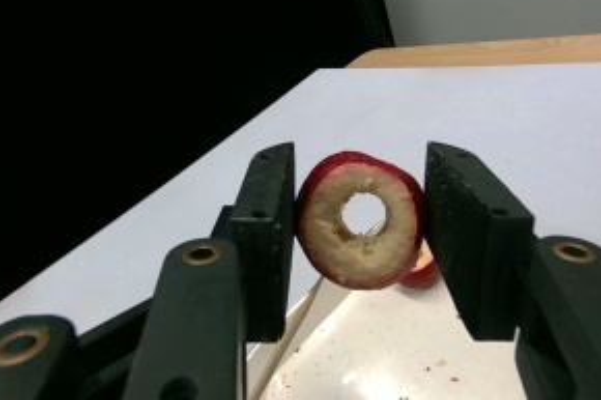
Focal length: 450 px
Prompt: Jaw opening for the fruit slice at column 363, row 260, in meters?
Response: 0.023

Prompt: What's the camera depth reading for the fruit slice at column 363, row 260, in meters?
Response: 0.081

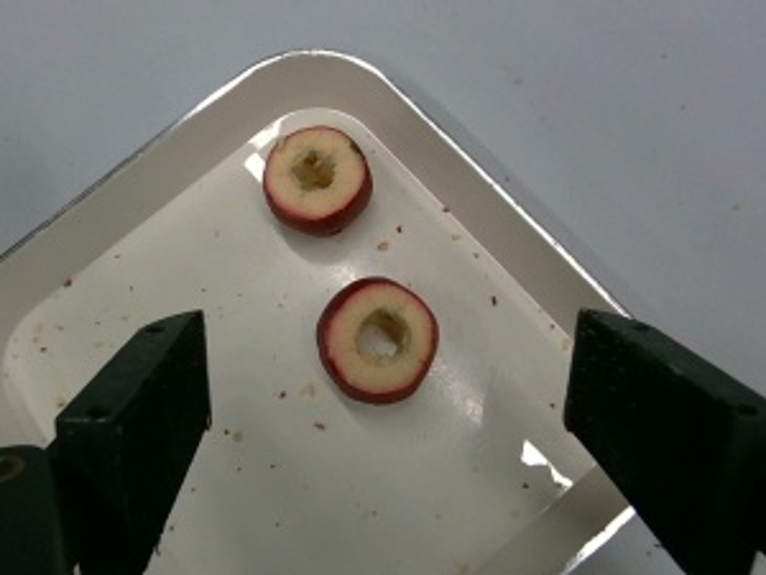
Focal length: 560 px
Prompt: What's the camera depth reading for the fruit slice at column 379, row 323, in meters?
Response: 0.138

